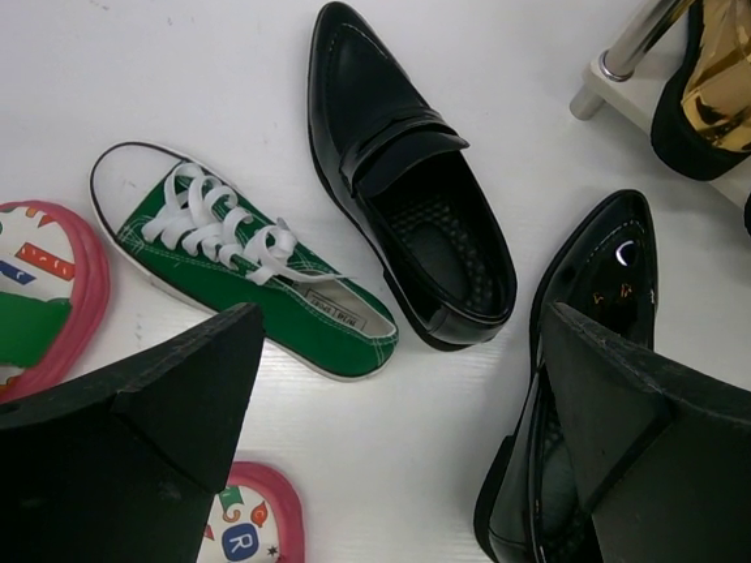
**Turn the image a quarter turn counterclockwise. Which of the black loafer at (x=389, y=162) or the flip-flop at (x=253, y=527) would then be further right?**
the flip-flop

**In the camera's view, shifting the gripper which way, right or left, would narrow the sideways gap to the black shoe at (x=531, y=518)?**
right

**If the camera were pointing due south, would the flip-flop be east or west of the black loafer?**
east

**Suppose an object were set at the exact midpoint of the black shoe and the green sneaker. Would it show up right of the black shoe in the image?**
no

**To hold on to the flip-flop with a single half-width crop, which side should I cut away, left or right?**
right

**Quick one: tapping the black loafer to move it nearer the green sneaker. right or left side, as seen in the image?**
right

